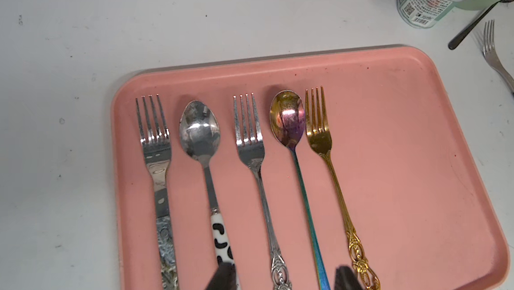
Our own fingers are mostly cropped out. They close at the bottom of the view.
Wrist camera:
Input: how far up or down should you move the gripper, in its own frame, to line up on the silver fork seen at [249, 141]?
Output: 80 millimeters down
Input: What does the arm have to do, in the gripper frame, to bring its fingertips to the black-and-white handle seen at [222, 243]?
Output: 56 millimeters left / 128 millimeters down / 119 millimeters forward
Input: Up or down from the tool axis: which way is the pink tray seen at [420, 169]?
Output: down
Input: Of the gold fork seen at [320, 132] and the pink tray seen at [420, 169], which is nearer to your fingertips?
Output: the gold fork
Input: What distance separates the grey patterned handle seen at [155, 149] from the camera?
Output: 280 millimeters
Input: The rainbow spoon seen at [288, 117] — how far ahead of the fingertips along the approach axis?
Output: 204 millimeters
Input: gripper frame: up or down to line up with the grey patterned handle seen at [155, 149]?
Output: down
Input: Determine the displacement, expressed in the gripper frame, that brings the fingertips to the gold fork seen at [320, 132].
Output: 35 millimeters right / 84 millimeters down / 218 millimeters forward
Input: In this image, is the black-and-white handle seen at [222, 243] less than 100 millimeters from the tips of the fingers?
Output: no
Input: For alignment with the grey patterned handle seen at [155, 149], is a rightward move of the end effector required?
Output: no
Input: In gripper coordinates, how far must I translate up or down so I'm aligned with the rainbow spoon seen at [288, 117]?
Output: 59 millimeters down
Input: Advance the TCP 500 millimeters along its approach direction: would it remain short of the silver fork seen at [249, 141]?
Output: no
